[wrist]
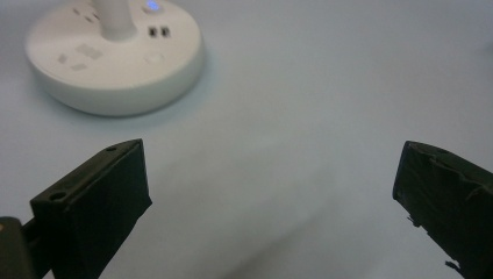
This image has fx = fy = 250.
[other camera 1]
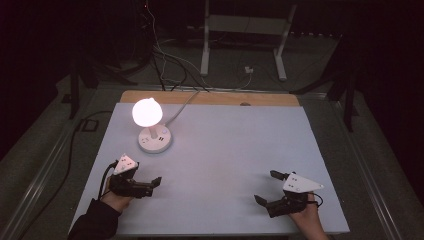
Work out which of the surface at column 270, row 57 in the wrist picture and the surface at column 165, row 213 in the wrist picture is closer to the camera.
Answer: The surface at column 165, row 213 in the wrist picture.
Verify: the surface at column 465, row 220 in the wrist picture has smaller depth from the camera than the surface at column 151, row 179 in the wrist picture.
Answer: Yes.
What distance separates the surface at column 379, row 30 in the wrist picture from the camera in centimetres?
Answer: 28.6 cm.
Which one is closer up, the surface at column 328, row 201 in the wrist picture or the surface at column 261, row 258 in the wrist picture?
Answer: The surface at column 261, row 258 in the wrist picture.
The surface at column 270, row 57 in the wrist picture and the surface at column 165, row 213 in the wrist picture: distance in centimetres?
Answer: 16.4 cm.
